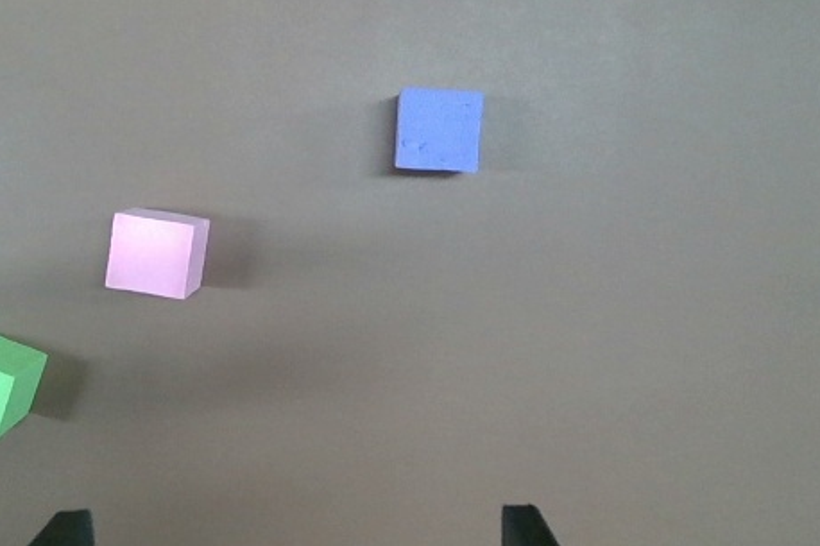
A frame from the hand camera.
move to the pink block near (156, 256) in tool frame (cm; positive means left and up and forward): 12.9, 2.3, 36.5
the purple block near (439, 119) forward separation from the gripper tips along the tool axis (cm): 36.2
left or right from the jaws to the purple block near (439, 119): right
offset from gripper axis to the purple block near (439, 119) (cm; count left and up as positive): -8.2, 12.5
